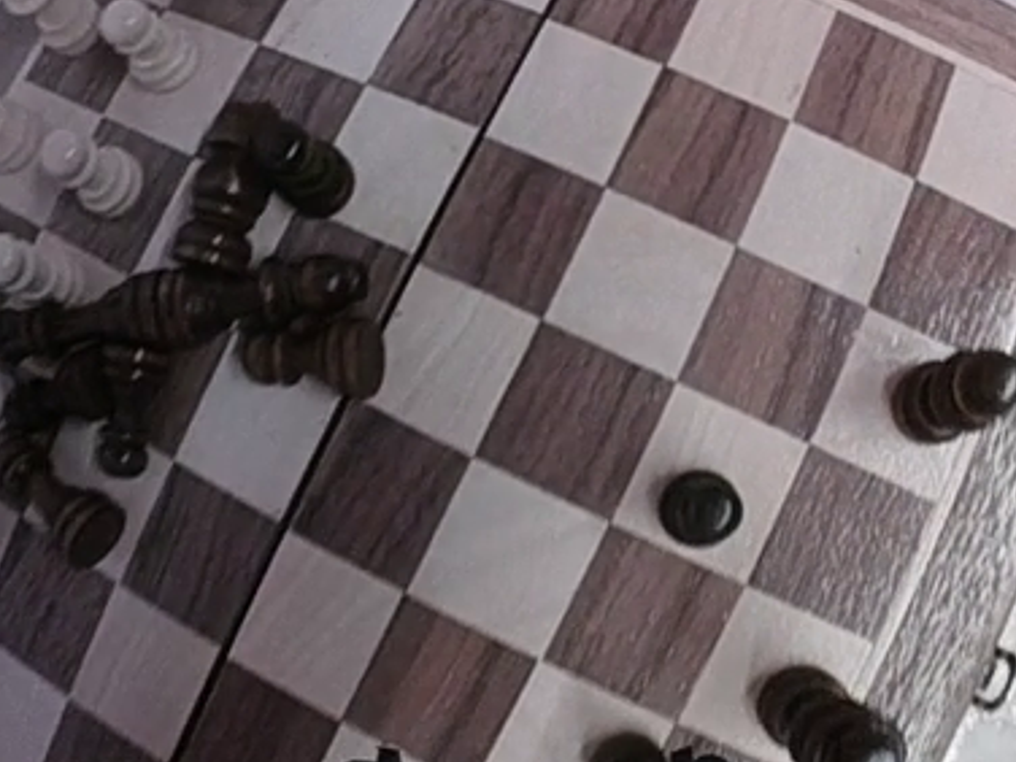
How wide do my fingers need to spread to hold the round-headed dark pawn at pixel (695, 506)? It's about 1.6 cm across.
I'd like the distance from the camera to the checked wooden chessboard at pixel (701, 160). About 19.5 cm.
